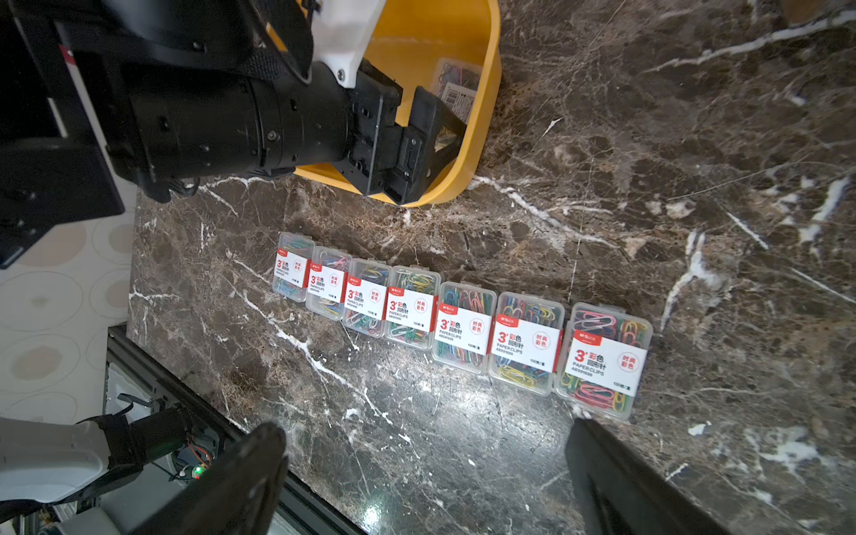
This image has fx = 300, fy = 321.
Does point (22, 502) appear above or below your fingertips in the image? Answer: below
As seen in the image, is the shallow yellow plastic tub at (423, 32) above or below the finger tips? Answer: above
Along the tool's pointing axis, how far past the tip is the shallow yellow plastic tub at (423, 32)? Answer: 28.1 centimetres
